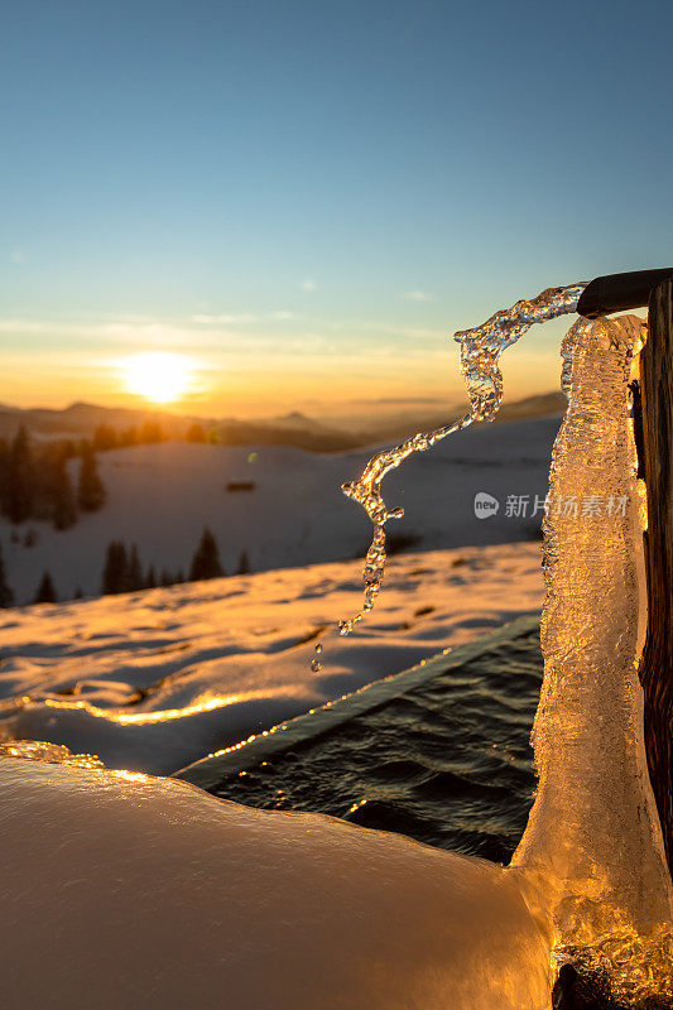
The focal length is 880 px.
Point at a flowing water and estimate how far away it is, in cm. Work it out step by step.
Location: (480, 408)
Edge pixels: (339, 630), (571, 284)
Apparent span = √((571 − 339)² + (630 − 284)²) = 417 px
Real span ≈ 46.1 cm
Depth = focal length × real span / apparent span = 880 × 46.1 / 417 = 97.3 cm
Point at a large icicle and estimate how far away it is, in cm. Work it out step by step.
Location: (595, 684)
Edge pixels: (585, 321), (615, 992)
Apparent span = √((615 − 585)² + (992 − 321)²) = 672 px
Real span ≈ 68.4 cm
Depth = focal length × real span / apparent span = 880 × 68.4 / 672 = 89.6 cm
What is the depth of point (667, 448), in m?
0.778
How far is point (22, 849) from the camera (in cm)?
83.7
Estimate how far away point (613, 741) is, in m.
0.893
